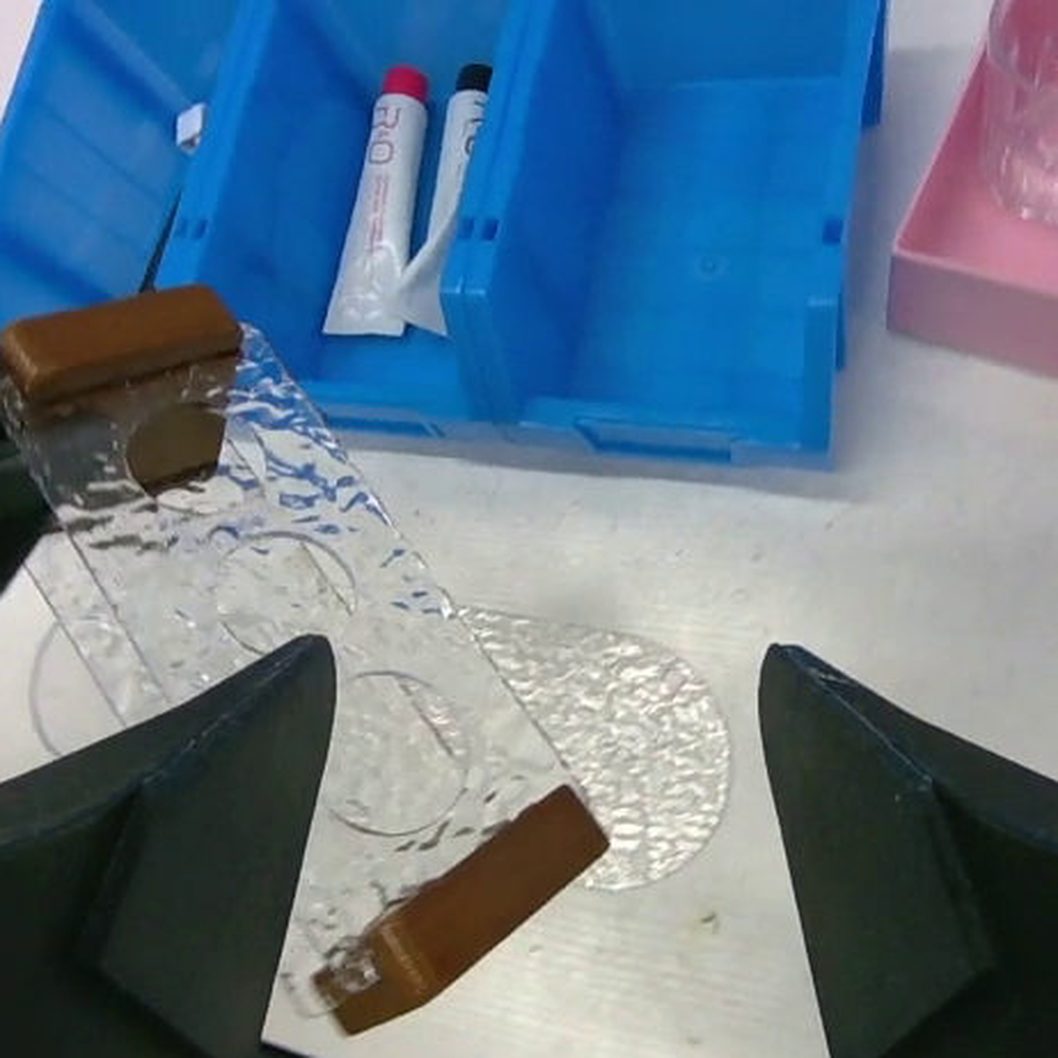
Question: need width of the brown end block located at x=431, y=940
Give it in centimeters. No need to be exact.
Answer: Approximately 2 centimeters.

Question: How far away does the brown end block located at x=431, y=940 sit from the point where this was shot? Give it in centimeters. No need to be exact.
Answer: Approximately 19 centimeters.

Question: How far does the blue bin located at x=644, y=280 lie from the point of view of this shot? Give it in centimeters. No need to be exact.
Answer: Approximately 47 centimeters.

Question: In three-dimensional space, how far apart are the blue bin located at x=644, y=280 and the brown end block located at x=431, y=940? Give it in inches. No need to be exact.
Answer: Approximately 14 inches.

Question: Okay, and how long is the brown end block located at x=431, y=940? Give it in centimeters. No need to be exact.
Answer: Approximately 7 centimeters.

